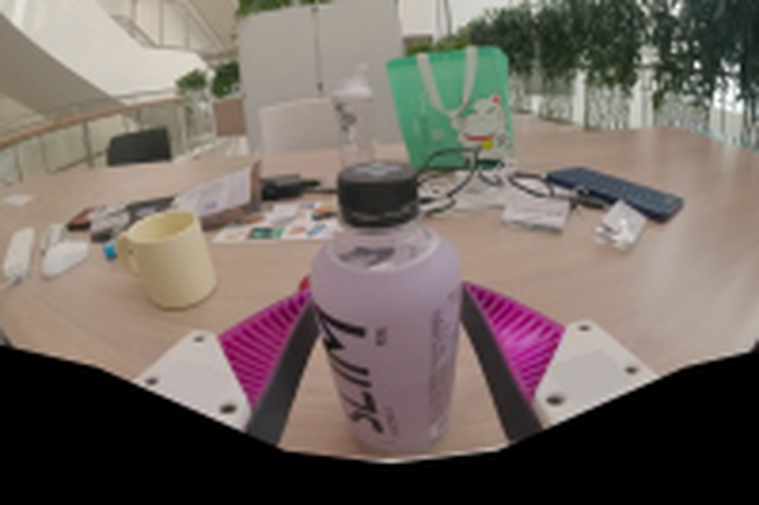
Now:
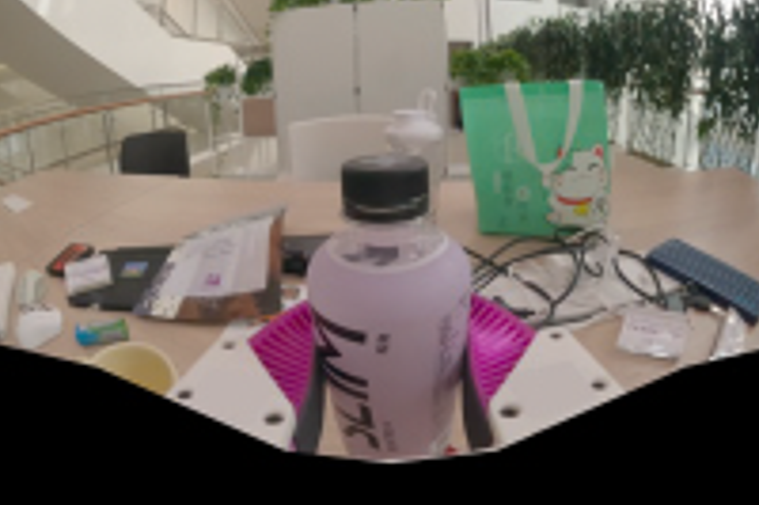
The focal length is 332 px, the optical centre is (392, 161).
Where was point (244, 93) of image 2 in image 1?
[214, 96]
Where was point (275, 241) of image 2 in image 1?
[255, 177]
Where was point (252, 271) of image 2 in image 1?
[239, 195]
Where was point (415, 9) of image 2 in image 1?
[371, 7]
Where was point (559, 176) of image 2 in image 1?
[464, 119]
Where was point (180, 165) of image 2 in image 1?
[165, 153]
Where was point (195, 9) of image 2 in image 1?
[162, 18]
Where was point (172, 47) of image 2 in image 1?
[143, 57]
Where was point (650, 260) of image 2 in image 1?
[550, 178]
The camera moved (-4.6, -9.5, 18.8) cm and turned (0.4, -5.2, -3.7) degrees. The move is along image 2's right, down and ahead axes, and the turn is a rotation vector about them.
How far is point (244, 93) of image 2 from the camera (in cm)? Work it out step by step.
Same point in image 1: (214, 96)
Lens distortion: too large to triangulate
Estimated depth ≈ 305.9 cm
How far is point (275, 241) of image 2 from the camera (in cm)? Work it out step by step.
Same point in image 1: (255, 177)
Lens distortion: too large to triangulate
Estimated depth ≈ 43.3 cm
